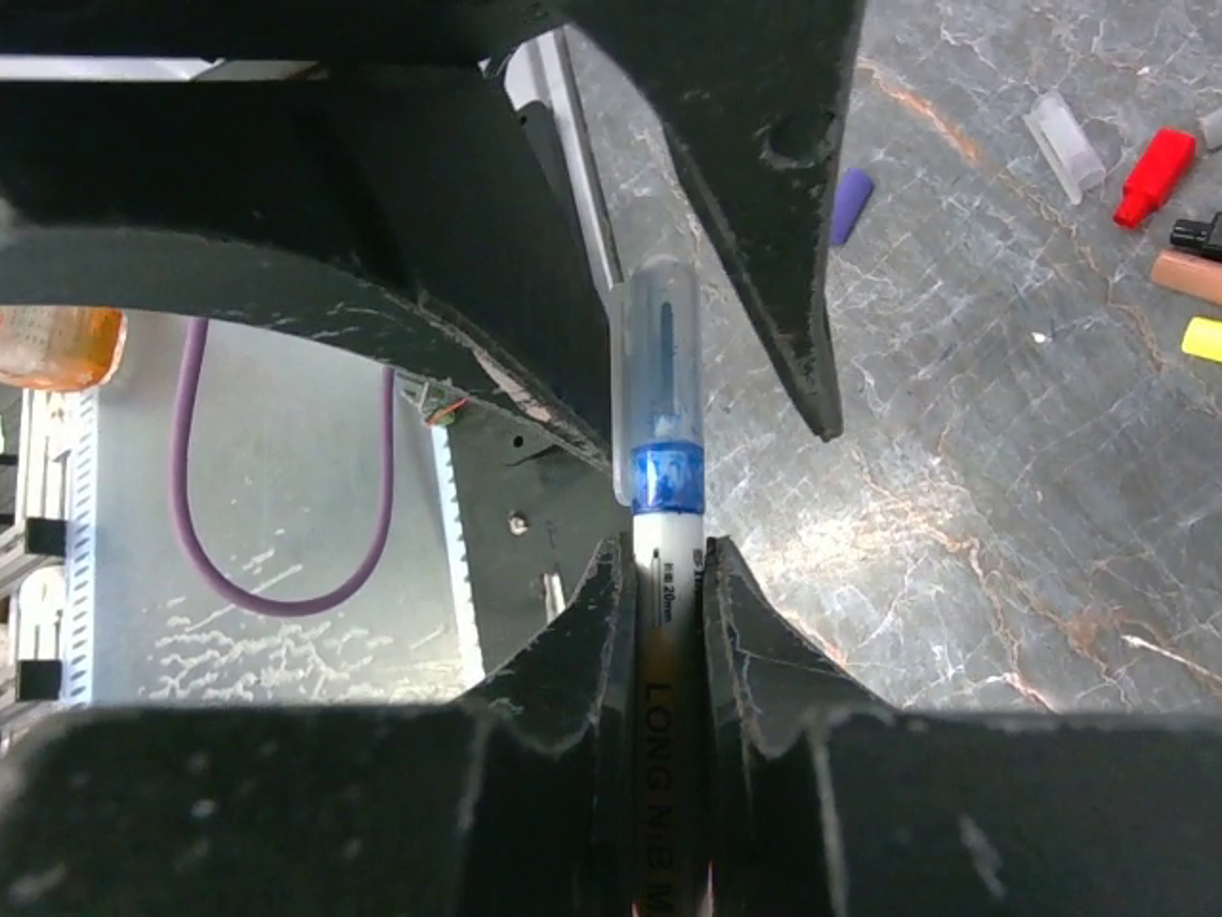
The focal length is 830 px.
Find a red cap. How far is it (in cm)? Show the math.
Pixel: (1169, 153)
Opposite edges: (1123, 224), (1184, 132)
Span in the image = √((1184 − 1123)² + (224 − 132)²) = 110 px
Real span ≈ 3.6 cm
Depth = focal length × real span / span in the image = 830 × 3.6 / 110 = 27.2 cm
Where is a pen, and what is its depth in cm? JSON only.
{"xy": [657, 363], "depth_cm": 13.3}
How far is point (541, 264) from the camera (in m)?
0.14
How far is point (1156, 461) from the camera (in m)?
0.28
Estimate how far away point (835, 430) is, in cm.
15.1
